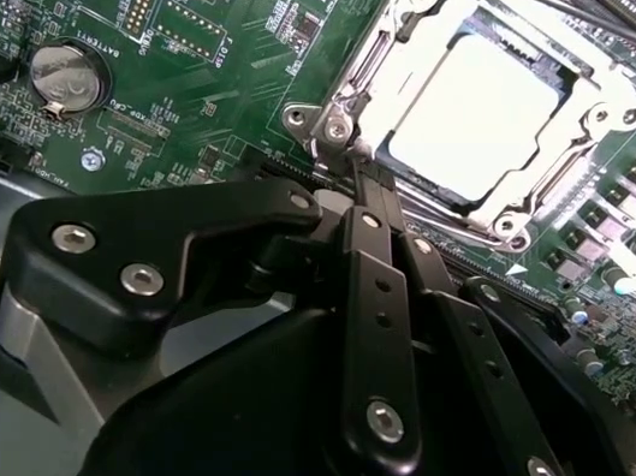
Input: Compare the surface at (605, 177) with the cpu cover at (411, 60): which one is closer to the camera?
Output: Closer: the cpu cover at (411, 60)
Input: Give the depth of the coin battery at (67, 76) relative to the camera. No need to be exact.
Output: 14 centimeters, roughly.
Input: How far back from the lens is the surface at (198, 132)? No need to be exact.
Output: 16 centimeters, roughly.
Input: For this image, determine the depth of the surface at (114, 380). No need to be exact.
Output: The surface at (114, 380) sits about 7 centimeters away.
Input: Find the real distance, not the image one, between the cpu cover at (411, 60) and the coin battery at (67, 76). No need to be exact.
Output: About 10 centimeters apart.
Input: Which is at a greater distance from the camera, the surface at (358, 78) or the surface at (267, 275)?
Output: The surface at (358, 78) is the farther one.
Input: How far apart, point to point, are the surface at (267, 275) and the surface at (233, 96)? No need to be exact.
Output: Close to 7 centimeters.
